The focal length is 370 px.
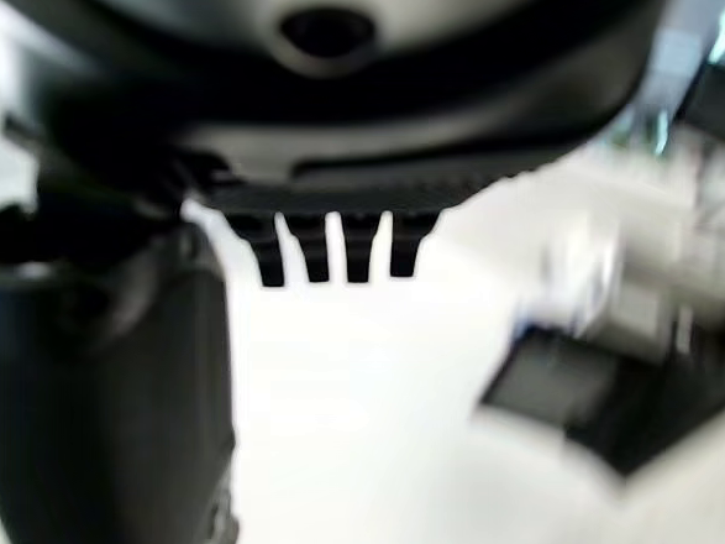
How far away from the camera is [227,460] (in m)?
0.083

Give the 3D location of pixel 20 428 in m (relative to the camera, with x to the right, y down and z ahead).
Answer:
(-0.048, 0.022, 0.049)

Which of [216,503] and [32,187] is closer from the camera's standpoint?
[32,187]

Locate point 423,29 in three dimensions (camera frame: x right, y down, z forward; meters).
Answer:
(0.007, -0.030, 0.048)

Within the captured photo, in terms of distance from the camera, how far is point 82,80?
0.153 feet

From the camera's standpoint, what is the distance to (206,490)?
0.076 meters

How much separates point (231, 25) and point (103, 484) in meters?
0.068

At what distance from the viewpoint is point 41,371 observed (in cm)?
4.8

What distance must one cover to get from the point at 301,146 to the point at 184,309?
0.035m

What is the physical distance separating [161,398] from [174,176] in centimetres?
3.8

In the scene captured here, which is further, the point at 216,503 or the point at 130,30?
the point at 216,503

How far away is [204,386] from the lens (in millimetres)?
72

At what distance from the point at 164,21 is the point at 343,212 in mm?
44

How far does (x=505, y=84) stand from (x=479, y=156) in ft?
0.033

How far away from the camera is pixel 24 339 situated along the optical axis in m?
0.047

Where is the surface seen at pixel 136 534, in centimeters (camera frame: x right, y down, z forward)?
(-4.1, 4.7, 6.2)

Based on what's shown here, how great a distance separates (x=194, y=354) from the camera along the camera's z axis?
68 millimetres

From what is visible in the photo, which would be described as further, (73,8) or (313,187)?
(313,187)

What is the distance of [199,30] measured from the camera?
0.045 meters

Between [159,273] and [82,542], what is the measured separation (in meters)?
0.047

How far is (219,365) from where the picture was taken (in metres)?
0.076
